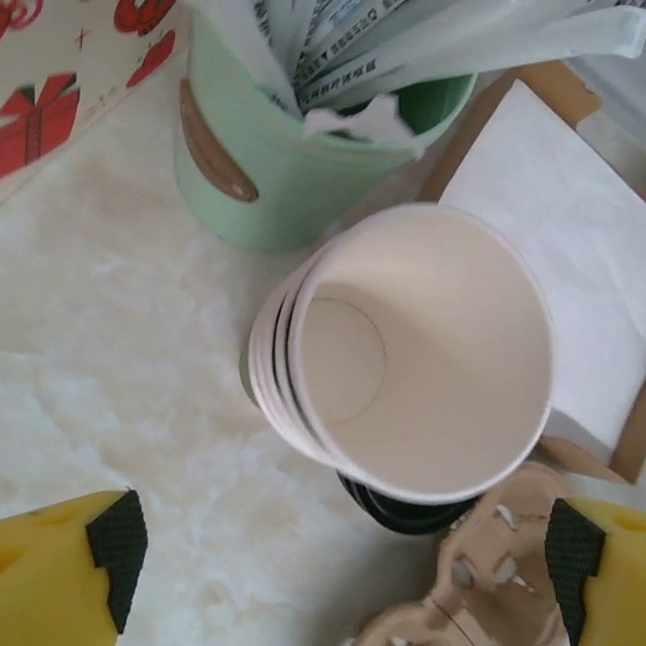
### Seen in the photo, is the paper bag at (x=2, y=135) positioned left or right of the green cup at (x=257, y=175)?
Left

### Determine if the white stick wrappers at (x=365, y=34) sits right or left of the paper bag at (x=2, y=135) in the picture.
Right

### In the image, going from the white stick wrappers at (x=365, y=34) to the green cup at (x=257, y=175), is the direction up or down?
Down

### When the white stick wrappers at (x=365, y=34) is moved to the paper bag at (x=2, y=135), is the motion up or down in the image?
Down

